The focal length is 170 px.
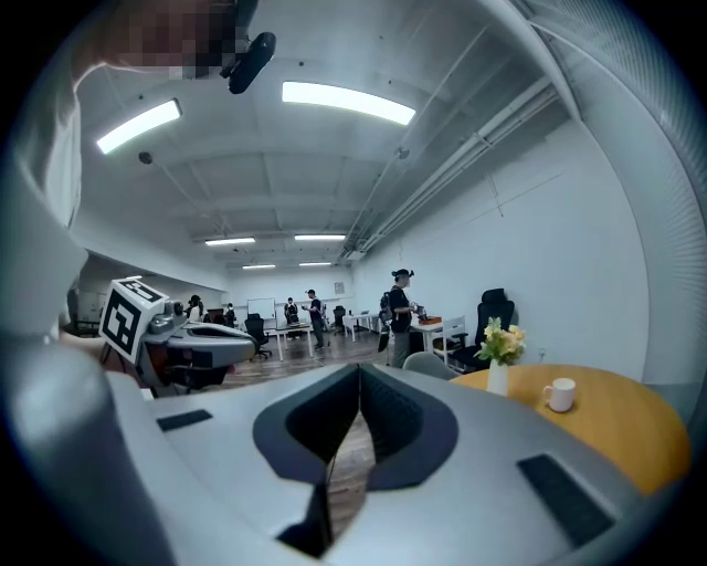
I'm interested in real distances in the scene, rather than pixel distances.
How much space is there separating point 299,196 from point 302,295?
157.45 inches

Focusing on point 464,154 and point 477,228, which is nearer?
point 464,154

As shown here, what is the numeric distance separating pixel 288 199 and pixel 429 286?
143.84 inches

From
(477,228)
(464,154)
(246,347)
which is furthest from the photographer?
(477,228)

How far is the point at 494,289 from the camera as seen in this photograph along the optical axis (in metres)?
1.787

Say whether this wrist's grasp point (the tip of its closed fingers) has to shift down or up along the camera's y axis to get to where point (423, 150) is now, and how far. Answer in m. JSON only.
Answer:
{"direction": "up", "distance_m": 2.171}

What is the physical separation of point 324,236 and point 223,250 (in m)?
4.306

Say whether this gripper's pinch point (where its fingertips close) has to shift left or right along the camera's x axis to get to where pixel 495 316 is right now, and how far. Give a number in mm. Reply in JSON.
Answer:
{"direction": "right", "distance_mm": 1697}

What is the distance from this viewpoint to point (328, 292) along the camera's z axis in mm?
6636

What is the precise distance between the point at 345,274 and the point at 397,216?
13.304ft

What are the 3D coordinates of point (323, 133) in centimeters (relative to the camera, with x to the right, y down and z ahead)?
(-53.7, -226.4, 202.3)

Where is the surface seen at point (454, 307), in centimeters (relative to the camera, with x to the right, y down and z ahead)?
(161.5, 44.6, 255.3)

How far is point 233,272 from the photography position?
6.046 m

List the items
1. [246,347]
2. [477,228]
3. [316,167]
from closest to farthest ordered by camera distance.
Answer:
[246,347] < [477,228] < [316,167]

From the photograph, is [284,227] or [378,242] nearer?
[284,227]

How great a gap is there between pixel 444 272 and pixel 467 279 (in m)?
0.501

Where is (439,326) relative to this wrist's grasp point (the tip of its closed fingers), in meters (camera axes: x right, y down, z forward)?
(1.085, 0.553, 1.951)

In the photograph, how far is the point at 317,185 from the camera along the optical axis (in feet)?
10.780

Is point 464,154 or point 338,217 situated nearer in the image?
point 464,154

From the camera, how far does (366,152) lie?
8.089 feet

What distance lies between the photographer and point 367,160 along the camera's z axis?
9.077ft

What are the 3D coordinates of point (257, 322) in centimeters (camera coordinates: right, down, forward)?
(-274.8, 112.3, 409.7)

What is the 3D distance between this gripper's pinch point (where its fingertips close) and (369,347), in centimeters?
441.3

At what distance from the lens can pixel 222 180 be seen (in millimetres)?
2555

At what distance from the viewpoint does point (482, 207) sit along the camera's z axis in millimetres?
1904

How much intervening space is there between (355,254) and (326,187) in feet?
8.735

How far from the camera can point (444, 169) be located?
181.6cm
